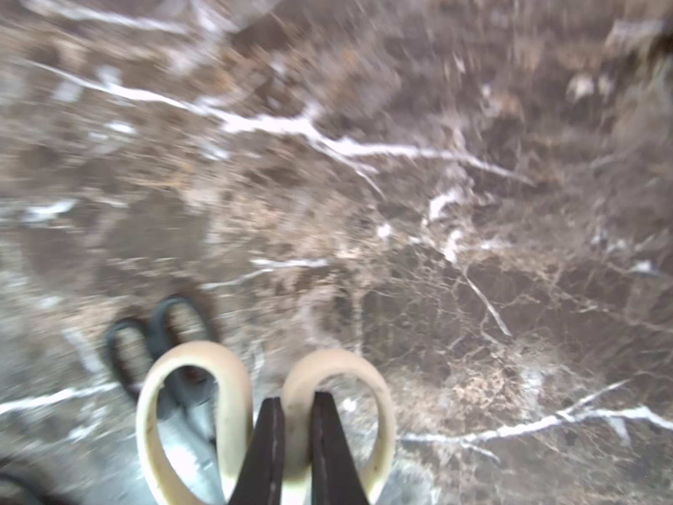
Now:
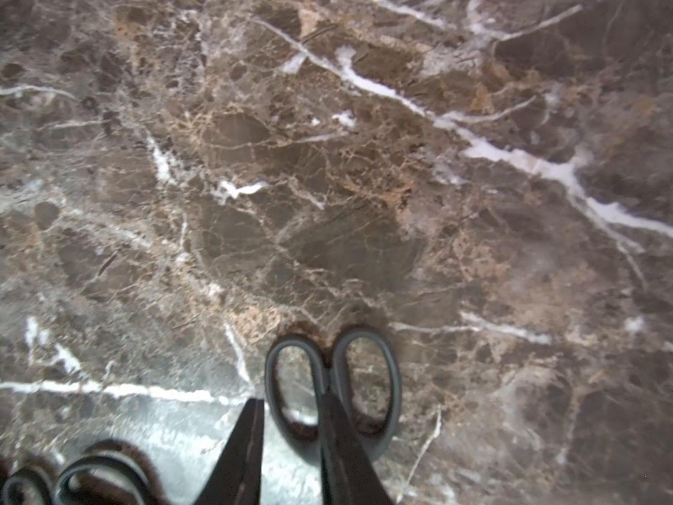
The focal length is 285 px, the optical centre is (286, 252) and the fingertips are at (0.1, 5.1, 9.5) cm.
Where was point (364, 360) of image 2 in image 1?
[187, 323]
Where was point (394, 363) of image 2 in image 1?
[207, 318]
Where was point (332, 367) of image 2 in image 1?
[156, 335]
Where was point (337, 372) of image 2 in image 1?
[161, 338]
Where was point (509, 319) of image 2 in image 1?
[292, 254]
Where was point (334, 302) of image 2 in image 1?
[152, 282]
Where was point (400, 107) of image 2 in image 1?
[164, 106]
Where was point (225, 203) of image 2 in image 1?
[40, 225]
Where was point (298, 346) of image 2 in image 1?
[129, 327]
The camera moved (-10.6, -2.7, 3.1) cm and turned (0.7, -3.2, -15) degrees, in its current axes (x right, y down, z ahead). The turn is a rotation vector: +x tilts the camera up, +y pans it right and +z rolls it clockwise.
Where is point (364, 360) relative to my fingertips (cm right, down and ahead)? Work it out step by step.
In image 1: (187, 323)
Lens distortion: small
Corrected for the turn = (187, 323) rotated by (-0.7, 3.2, 15) degrees = (189, 300)
Disparity in x = 189 - 364 = -175 px
Pixels from centre = 189 - 286 = -97 px
Depth = (focal length * move right - pixels from centre * move ahead) / disparity = (285 * (-10.6) - (-97) * 3.1) / (-175) = (-3021 - (-300.7)) / (-175) = -2720.3 / (-175) = 15.5 cm
Right of the camera: about 4.3 cm
Down from the camera: about 5.5 cm
Offset = (right, down, depth) - fingertips = (4.3, 5.5, 15.5) - (0.1, 5.1, 9.5) = (4.2, 0.4, 6.0) cm
Is that point where the fingertips would close? no
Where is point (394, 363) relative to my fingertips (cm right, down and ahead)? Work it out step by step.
In image 1: (207, 318)
Lens distortion: small
Corrected for the turn = (207, 318) rotated by (-0.7, 3.2, 15) degrees = (209, 300)
Disparity in x = 209 - 394 = -185 px
Pixels from centre = 209 - 286 = -77 px
Depth = (focal length * move right - pixels from centre * move ahead) / disparity = (285 * (-10.6) - (-77) * 3.1) / (-185) = (-3021 - (-238.7)) / (-185) = -2782.3 / (-185) = 15.0 cm
Right of the camera: about 5.7 cm
Down from the camera: about 5.5 cm
Offset = (right, down, depth) - fingertips = (5.7, 5.5, 15.0) - (0.1, 5.1, 9.5) = (5.6, 0.4, 5.5) cm
Is that point where the fingertips would close? no
